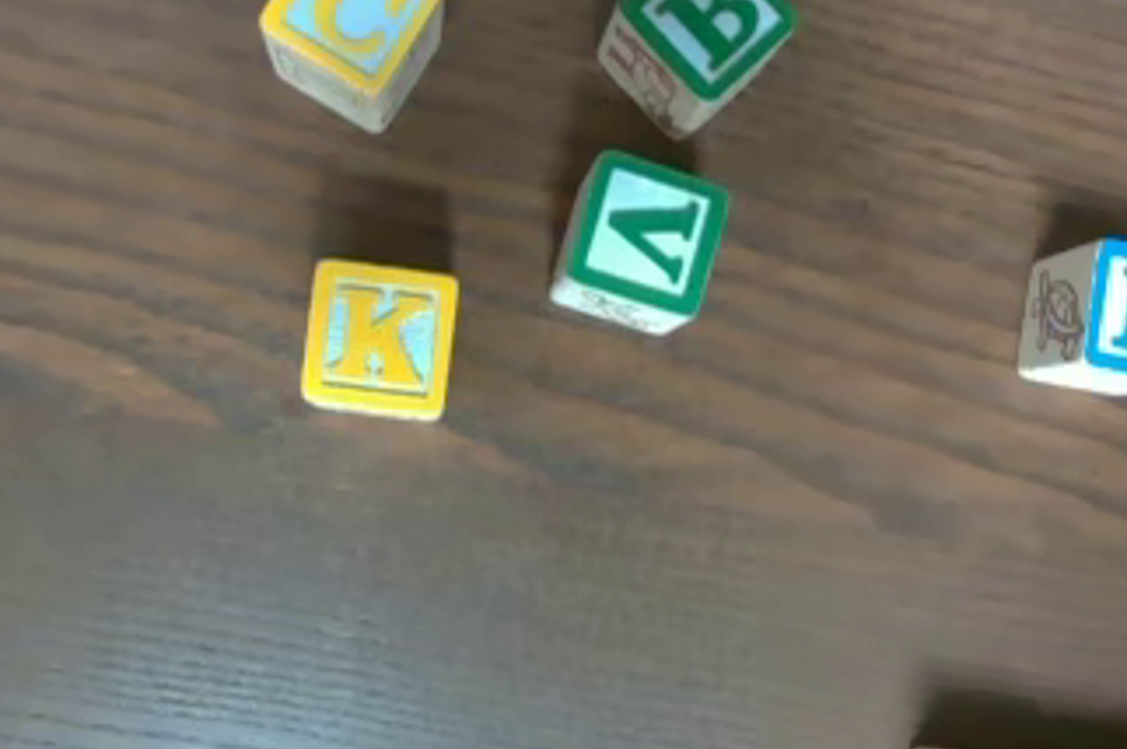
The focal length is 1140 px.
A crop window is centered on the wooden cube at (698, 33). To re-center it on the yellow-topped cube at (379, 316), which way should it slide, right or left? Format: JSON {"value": "left"}
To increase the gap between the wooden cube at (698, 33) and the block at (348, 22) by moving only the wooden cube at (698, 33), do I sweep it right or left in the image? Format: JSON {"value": "right"}
